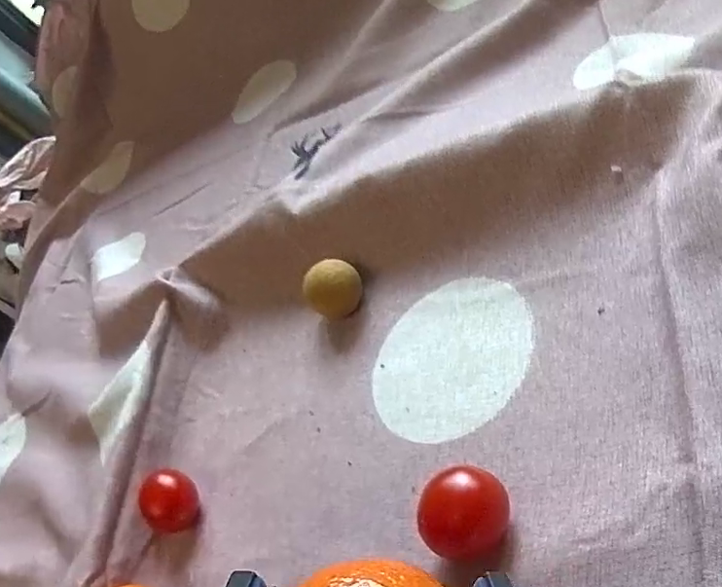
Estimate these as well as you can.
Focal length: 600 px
**please estimate depth for point (197, 275)
Report lengths in millimeters.**
323

**Which of point (40, 340) or point (541, 348) is the shorter distance from the camera?**
point (541, 348)

**Camera-to-point (489, 348) range, in millimeters?**
216

**Need depth of point (610, 521) from the camera. Report lengths in millimeters.**
144

**So how far is point (40, 340) from point (587, 46), in millimeters?**
462

**How far does point (587, 46) lie from the point of view of this shot, in millimeters?**
293

**Can you tell if point (126, 224) is more than 700 millimetres away from the camera? (Y/N)**
N

